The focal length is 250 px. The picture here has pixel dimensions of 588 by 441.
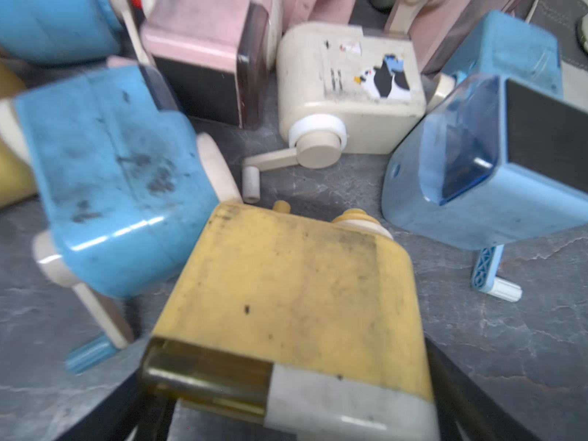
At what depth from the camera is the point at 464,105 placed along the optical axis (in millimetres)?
121

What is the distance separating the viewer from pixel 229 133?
0.550 ft

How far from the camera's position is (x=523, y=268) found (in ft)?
0.535

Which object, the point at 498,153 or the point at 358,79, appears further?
the point at 358,79

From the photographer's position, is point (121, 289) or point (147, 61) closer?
point (121, 289)

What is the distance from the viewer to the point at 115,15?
150 mm

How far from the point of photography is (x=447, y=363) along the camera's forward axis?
0.079 metres

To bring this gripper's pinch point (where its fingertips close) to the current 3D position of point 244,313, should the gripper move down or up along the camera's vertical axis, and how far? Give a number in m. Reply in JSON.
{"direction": "up", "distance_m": 0.025}

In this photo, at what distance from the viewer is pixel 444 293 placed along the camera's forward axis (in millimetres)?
151

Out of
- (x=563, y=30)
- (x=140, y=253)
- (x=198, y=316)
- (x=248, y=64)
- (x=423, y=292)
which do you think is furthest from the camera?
(x=563, y=30)

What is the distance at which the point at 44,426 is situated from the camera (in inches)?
4.27

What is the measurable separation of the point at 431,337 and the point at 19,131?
0.730 ft

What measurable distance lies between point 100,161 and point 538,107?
7.01 inches

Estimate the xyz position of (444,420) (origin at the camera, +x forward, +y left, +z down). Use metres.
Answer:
(0.072, -0.043, 0.053)

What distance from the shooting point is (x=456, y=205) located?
0.122m

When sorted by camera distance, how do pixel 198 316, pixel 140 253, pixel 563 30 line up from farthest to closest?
pixel 563 30 → pixel 140 253 → pixel 198 316

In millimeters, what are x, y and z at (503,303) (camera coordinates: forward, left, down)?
(154, -129, 47)

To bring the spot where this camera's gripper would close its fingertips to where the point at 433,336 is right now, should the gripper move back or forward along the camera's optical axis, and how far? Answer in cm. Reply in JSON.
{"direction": "forward", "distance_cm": 4.6}

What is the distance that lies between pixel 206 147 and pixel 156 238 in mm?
38

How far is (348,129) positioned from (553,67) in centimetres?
12.8

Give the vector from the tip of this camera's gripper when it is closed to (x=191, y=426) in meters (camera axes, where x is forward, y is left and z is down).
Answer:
(0.019, 0.047, 0.039)

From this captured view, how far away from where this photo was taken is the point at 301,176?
0.534ft

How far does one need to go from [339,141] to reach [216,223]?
0.095 m

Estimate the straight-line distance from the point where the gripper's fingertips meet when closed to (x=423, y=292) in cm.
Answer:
9.4

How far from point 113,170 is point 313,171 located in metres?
0.111

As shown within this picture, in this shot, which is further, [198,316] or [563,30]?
[563,30]

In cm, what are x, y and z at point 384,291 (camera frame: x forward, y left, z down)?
(7.7, -2.8, 2.0)
